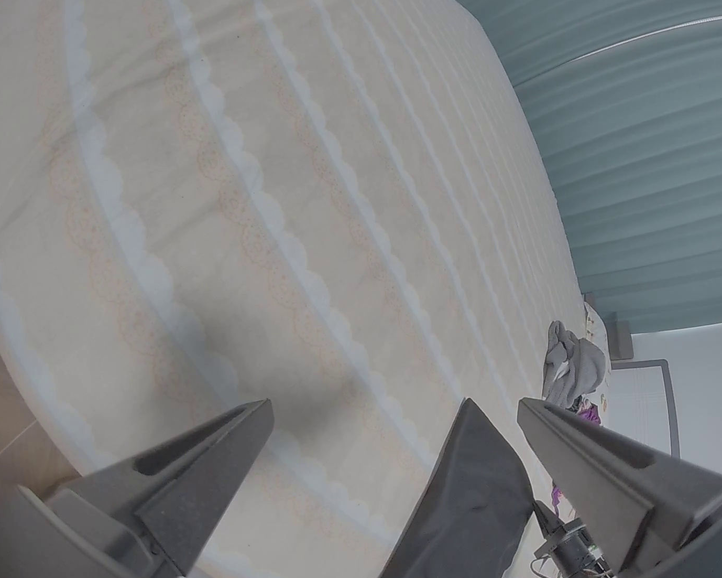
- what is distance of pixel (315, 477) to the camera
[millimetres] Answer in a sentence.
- The depth of pixel (315, 477) is 156 mm.
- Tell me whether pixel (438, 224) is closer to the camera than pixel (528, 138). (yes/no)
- Yes
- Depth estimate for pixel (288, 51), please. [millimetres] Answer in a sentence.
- Pixel (288, 51) appears at a camera distance of 179 mm.
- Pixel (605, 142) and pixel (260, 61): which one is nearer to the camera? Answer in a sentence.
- Depth-wise, of pixel (605, 142) and pixel (260, 61), the nearer is pixel (260, 61).
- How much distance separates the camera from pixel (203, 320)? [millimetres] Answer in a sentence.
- From the lens, pixel (203, 320) is about 132 mm away.
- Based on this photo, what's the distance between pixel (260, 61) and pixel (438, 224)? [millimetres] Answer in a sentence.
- The segment joining pixel (260, 61) and pixel (438, 224) has a length of 228 mm.
